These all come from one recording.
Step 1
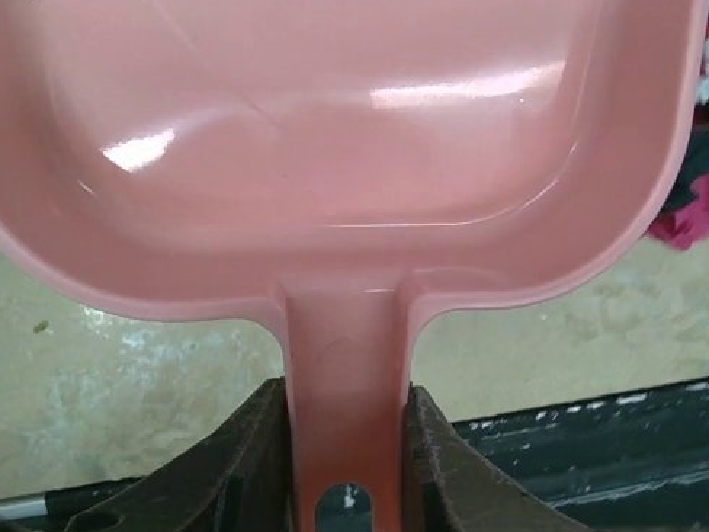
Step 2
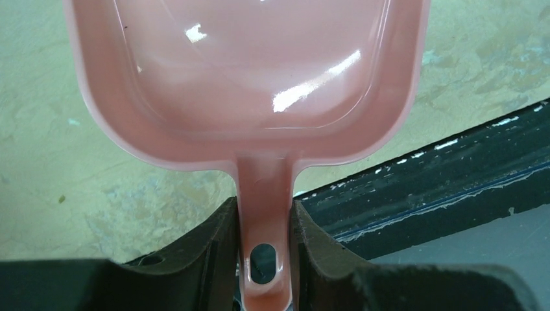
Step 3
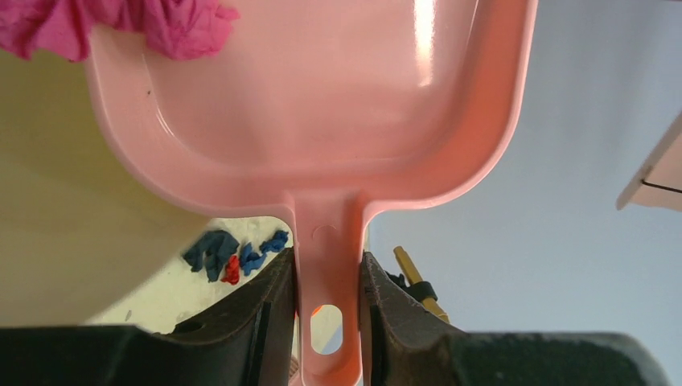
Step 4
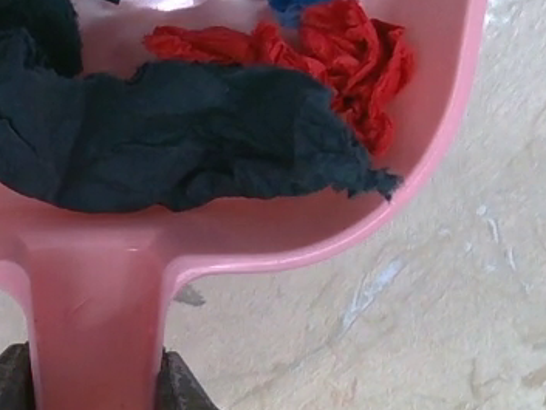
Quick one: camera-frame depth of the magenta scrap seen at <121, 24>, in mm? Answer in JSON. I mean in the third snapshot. {"estimate_mm": 111}
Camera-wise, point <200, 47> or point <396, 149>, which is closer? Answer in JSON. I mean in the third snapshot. {"estimate": "point <200, 47>"}
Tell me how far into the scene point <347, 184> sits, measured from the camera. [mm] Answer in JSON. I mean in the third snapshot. {"estimate_mm": 133}
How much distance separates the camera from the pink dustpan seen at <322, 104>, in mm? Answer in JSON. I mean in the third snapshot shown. {"estimate_mm": 139}
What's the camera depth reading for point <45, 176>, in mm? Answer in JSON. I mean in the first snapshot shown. {"estimate_mm": 130}
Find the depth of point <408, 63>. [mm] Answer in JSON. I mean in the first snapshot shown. {"estimate_mm": 141}
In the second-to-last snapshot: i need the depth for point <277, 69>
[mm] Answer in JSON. {"estimate_mm": 133}
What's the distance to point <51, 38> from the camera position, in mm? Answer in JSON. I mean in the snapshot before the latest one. {"estimate_mm": 98}
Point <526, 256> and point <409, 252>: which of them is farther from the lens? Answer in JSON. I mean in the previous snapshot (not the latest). {"estimate": "point <409, 252>"}
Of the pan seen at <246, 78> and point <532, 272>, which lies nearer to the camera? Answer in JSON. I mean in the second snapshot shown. {"estimate": "pan seen at <246, 78>"}
